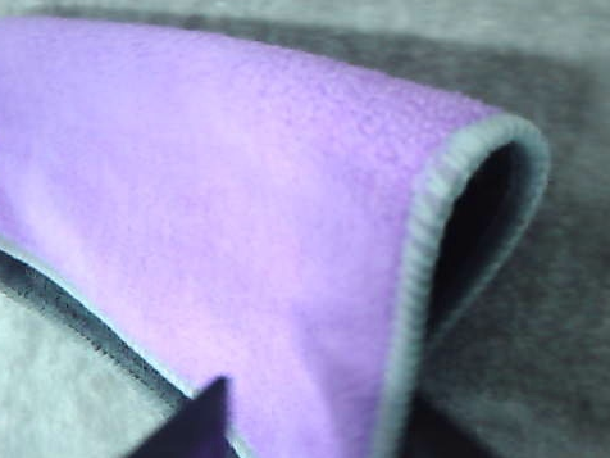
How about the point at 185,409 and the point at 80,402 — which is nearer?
the point at 185,409

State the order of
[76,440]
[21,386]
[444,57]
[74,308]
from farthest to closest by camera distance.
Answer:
[21,386] > [76,440] > [74,308] > [444,57]

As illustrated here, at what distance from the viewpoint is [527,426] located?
109mm

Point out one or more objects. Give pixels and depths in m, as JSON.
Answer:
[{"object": "cloth", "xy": [241, 245], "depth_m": 0.150}]

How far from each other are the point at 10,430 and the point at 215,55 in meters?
0.263

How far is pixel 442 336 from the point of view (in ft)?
0.396

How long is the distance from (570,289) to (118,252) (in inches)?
5.70

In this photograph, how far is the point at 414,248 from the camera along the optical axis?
0.313 feet

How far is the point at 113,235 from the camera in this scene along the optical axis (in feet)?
0.649

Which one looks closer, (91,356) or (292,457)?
(292,457)

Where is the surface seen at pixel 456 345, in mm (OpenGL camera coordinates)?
(31, -24, -119)

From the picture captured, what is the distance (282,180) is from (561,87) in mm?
57

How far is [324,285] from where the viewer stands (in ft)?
0.388

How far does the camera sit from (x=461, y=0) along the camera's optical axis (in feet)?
0.377

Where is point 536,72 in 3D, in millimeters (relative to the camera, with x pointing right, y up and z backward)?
(41, 28, -106)

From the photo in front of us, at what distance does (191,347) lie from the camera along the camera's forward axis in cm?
17.0

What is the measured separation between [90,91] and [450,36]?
122 mm

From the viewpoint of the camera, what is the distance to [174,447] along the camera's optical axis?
0.295ft
